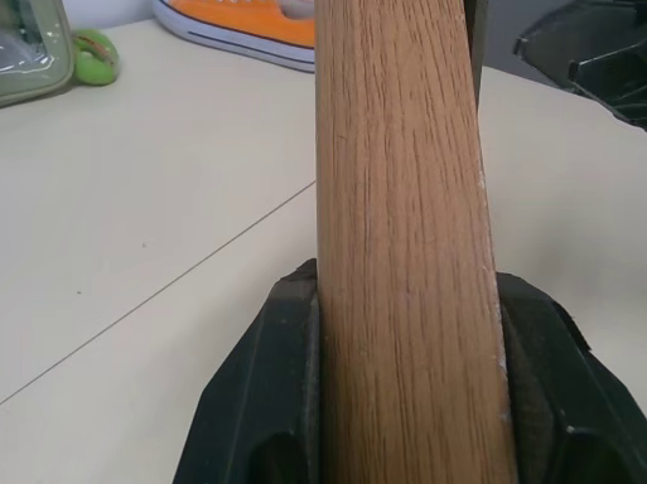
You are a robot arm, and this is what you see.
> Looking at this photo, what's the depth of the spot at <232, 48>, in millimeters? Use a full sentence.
The camera sees the spot at <232, 48> at a depth of 632 mm.
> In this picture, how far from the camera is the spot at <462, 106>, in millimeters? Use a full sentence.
Seen from the camera, the spot at <462, 106> lies at a depth of 88 mm.
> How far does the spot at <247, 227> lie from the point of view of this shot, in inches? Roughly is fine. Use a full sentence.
The camera is separated from the spot at <247, 227> by 14 in.
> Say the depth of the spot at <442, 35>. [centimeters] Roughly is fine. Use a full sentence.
The spot at <442, 35> lies at roughly 9 cm from the camera.
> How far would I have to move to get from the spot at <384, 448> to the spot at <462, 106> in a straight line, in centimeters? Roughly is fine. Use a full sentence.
Measured in 3D, the distance from the spot at <384, 448> to the spot at <462, 106> is 6 cm.
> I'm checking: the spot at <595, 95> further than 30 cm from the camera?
No
